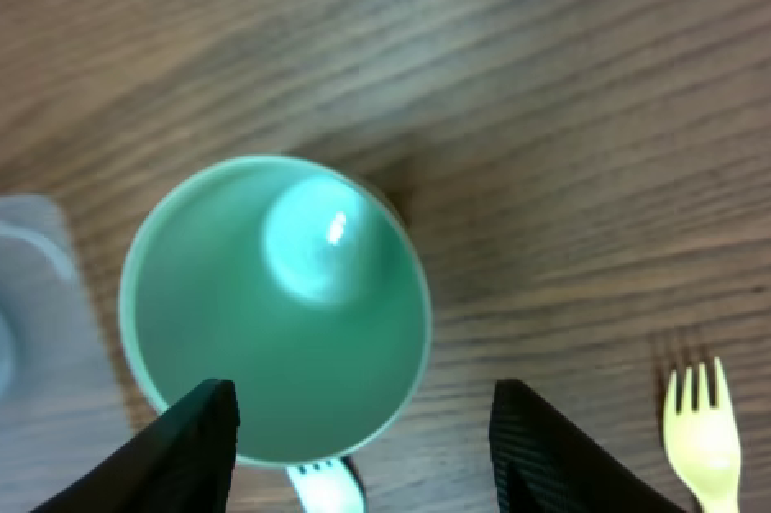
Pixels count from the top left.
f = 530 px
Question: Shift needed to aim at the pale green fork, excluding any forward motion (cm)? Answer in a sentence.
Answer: Aiming the tool tip at the pale green fork without moving forward requires 12.7 centimeters to the right and 8.2 centimeters down.

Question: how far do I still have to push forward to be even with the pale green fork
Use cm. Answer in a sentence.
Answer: The approach depth from the fingertips to the pale green fork is about 7.4 centimeters.

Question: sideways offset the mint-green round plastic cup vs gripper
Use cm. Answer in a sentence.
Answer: Measured sideways from the fingers, the position of the mint-green round plastic cup is 3.0 centimeters to the left.

